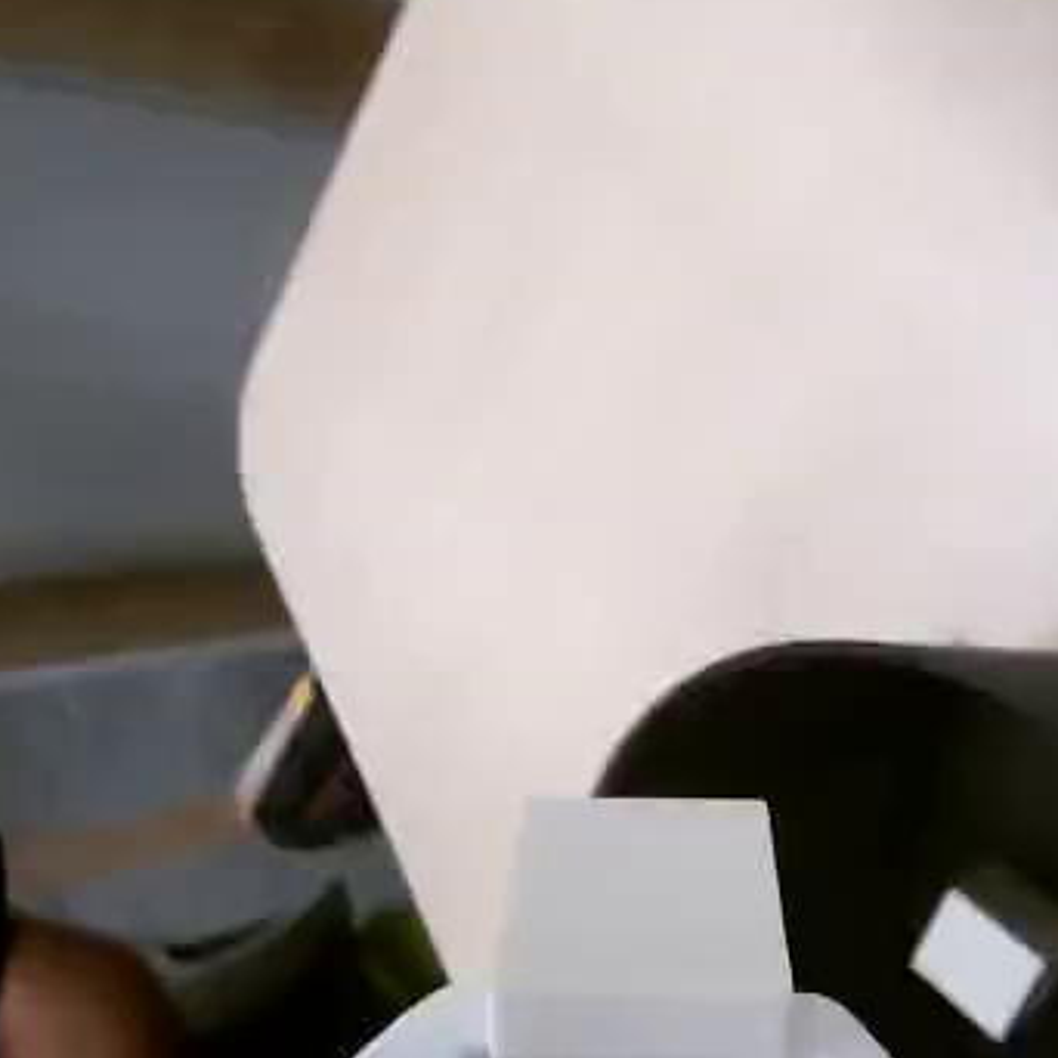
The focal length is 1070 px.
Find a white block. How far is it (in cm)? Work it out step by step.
Pixel: (997, 941)
Edges: (949, 1000), (1036, 891)
Span in pixels = sqrt((1036 - 949)^2 + (1000 - 891)^2) = 139 px
Actual span: about 3.0 cm
Depth = focal length * actual span / span in pixels = 1070 * 3.0 / 139 = 23.1 cm
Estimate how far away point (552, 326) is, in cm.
32.7
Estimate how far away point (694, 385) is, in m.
0.285
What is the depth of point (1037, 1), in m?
0.213
